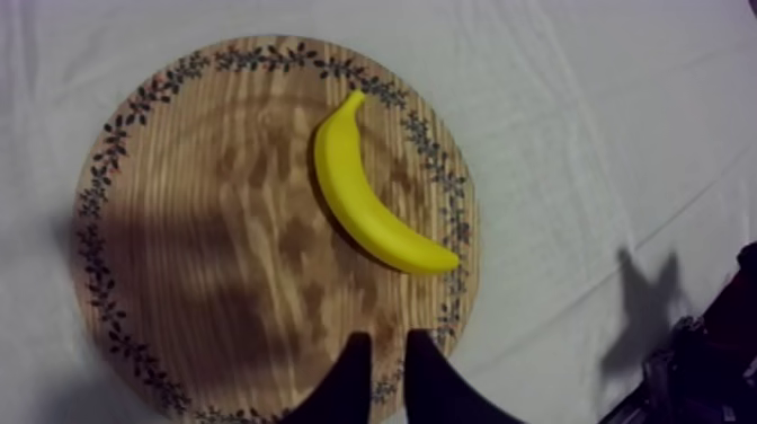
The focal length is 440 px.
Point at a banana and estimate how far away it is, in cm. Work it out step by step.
Position in the image: (366, 203)
Endpoints: (326, 117), (417, 275)
Size in the image = sqrt((417 - 326)^2 + (275 - 117)^2) = 182 px
Real size: about 13.5 cm
Depth = focal length * real size / size in the image = 440 * 13.5 / 182 = 32.6 cm
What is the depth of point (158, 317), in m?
0.296
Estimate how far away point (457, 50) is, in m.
0.377
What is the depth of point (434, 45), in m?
0.372
